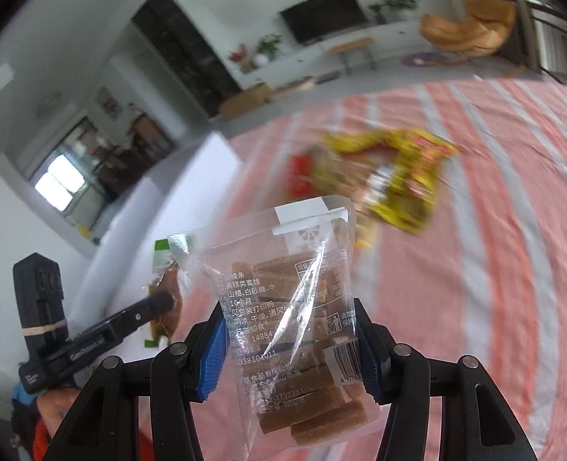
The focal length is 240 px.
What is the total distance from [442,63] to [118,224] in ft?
8.085

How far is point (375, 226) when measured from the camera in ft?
0.847

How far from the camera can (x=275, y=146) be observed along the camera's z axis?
0.506 metres

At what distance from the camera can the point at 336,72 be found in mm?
2225

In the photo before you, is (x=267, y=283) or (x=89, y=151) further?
(x=89, y=151)

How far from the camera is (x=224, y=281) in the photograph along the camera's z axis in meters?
0.104

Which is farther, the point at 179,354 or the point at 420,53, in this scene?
the point at 420,53

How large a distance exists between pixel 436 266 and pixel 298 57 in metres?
2.822

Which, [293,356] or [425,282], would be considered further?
[425,282]

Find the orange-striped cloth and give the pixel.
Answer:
[507, 254]

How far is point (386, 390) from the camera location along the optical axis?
60mm

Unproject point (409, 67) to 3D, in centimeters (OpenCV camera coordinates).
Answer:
(113.8, -150.8, 162.9)

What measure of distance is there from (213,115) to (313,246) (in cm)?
382.6

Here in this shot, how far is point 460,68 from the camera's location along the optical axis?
129.6 cm

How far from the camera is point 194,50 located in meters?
2.445

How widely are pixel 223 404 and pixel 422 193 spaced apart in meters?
0.323

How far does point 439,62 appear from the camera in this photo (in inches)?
54.92

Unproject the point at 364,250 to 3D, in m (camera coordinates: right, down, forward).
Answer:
(0.086, 0.020, 0.248)
